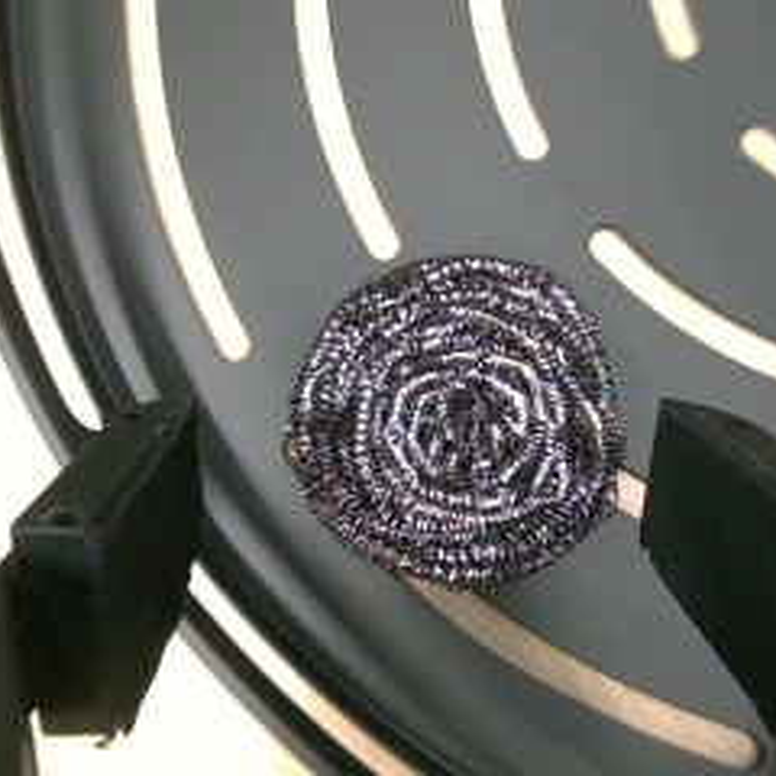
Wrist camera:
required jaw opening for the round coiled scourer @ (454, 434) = 5.5 cm
